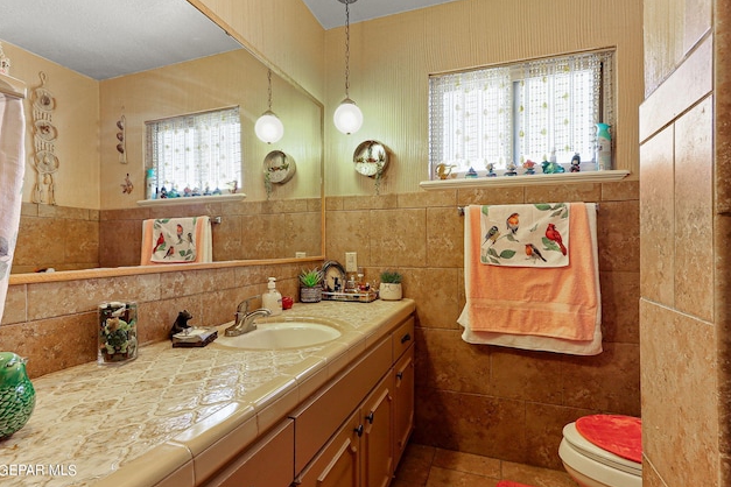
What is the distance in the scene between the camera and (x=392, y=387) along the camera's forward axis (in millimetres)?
1541

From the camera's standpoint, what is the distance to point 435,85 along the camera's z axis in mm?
2051

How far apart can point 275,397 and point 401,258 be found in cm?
139

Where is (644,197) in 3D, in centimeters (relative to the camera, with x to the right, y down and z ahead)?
(46, -8, 56)

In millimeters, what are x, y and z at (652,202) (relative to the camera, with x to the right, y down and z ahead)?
(441, -64, 524)

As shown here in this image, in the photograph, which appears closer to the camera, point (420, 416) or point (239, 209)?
point (239, 209)

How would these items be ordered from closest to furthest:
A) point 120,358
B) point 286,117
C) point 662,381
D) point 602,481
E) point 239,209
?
point 662,381 < point 120,358 < point 602,481 < point 239,209 < point 286,117

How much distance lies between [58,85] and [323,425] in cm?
111

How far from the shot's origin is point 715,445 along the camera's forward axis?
1.19ft

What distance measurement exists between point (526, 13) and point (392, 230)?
137cm

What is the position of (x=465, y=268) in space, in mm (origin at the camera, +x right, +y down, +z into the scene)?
(535, 134, 1827)

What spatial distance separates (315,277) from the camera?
1.94 metres

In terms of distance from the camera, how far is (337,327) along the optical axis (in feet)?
4.42

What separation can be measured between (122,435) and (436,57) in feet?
7.13

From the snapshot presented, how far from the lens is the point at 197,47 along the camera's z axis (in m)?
1.30

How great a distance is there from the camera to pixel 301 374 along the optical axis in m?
0.82

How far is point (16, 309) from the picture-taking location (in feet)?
2.60

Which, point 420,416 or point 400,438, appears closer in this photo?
point 400,438

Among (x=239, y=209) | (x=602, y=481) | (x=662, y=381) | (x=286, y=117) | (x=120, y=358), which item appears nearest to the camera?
(x=662, y=381)

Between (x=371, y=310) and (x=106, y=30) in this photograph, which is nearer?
(x=106, y=30)

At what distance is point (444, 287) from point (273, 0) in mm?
1752

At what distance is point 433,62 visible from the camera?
6.61 ft

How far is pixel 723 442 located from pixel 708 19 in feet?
1.51
